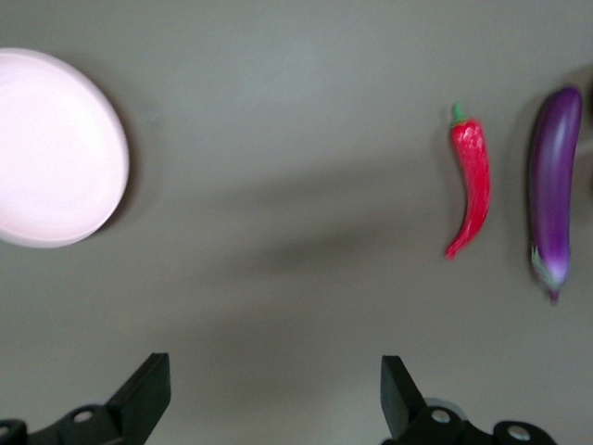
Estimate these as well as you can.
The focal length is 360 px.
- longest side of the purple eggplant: 22 centimetres
